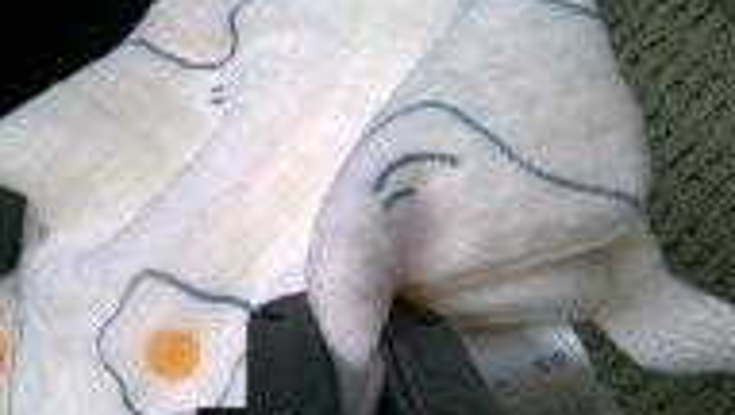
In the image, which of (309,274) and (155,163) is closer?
(309,274)

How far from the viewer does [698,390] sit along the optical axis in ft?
0.88

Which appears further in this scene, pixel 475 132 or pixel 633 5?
pixel 633 5

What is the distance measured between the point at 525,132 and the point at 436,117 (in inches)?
0.46

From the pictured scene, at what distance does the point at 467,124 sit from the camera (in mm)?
116

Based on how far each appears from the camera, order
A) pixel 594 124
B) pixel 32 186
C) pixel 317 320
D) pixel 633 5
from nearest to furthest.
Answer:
pixel 317 320 < pixel 594 124 < pixel 32 186 < pixel 633 5

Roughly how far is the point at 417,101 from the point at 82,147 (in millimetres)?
77

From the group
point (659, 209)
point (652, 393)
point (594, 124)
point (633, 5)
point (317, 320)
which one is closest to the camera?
point (317, 320)

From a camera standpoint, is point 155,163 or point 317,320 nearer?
point 317,320

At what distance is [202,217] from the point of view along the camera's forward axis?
14.8cm

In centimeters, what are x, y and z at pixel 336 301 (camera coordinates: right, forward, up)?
(-0.4, 9.7, -1.1)

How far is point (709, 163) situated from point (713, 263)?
0.140 feet

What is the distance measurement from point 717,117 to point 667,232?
5.3 cm

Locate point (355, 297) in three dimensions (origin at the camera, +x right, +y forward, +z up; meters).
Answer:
(-0.002, 0.097, -0.011)

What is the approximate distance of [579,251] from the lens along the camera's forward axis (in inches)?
4.70

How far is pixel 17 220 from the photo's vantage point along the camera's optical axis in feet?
0.53

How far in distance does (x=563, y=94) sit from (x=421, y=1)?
0.03 metres

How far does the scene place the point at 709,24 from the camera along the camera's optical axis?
35.5 cm

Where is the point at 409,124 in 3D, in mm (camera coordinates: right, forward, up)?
(5, 116, 11)

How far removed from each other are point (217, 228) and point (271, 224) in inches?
0.41

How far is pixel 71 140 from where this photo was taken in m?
0.17

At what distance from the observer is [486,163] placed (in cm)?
11.2

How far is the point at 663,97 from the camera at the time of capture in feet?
1.13
